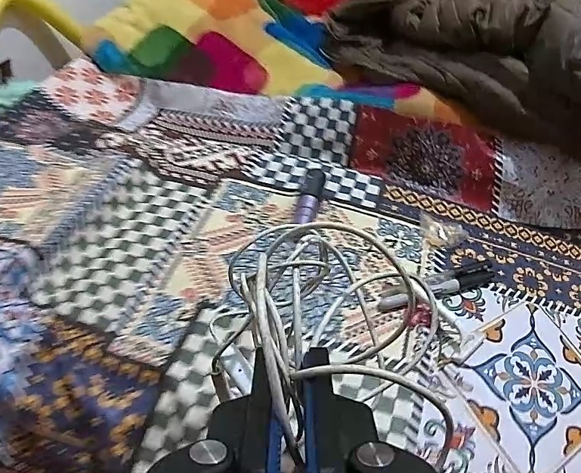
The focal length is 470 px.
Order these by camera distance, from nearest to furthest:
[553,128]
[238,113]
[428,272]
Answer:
[428,272]
[553,128]
[238,113]

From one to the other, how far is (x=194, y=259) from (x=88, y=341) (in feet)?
0.419

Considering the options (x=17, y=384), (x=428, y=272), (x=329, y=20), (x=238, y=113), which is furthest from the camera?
(x=329, y=20)

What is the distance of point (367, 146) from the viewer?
61.9cm

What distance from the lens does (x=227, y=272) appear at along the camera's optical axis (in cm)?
41.8

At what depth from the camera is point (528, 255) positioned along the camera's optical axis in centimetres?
47.4

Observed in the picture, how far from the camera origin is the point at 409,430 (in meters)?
0.322

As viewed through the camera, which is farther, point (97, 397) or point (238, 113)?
point (238, 113)

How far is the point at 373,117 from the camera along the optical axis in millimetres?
605

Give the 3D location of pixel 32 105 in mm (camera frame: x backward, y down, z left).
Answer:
(-616, -203, 396)

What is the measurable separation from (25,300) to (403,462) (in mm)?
382

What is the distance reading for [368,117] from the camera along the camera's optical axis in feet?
1.994

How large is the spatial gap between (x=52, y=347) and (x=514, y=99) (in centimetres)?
59.0

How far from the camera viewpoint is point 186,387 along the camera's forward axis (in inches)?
13.06

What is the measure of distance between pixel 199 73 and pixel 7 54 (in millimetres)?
883

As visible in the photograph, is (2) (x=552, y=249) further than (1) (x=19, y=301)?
Yes

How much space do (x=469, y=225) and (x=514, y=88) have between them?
0.673 ft

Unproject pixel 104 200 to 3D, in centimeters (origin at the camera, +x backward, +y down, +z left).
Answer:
(-45.5, -3.8, 19.3)

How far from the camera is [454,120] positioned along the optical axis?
589 millimetres

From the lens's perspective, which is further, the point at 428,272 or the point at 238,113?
the point at 238,113

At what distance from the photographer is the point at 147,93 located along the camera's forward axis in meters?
0.715

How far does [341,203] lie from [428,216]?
96mm

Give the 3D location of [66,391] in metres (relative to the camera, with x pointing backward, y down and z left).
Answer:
(-0.323, 0.122, 0.179)
